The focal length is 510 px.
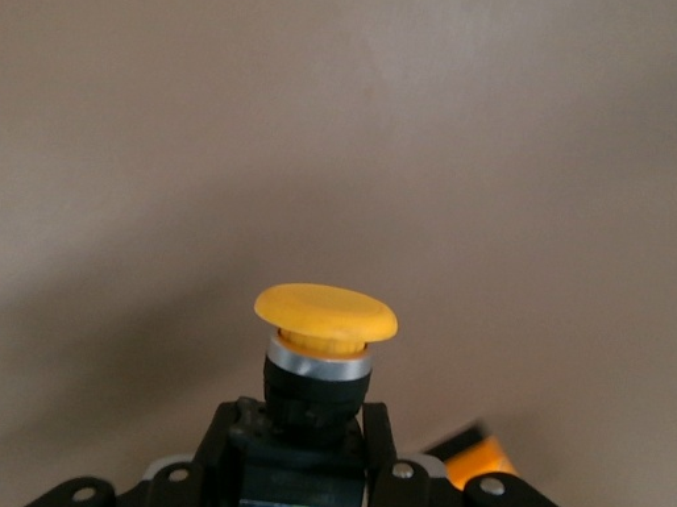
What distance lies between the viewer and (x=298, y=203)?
1.406 feet

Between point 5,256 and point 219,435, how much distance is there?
389 millimetres

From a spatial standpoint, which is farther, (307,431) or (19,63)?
(19,63)

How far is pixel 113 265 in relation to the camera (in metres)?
0.436

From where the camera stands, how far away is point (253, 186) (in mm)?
424

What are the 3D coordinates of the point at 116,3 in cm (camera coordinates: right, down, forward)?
(-17.2, -19.4, 38.7)

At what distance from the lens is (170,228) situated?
43.0 cm

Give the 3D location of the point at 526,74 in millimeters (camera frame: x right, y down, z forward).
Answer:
(152, -145, 408)

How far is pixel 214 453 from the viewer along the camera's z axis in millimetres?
129

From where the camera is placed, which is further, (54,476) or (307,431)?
(54,476)

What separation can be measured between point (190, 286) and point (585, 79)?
1.222ft

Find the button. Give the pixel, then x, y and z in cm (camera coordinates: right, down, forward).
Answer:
(323,320), at (-0.4, 1.8, 13.5)

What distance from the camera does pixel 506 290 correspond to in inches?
17.81

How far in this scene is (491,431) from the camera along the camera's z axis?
486 millimetres

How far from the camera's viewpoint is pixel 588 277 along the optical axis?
0.452 m

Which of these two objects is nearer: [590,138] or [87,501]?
[87,501]

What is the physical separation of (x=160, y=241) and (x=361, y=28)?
0.791 feet

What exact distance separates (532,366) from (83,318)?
0.407 meters
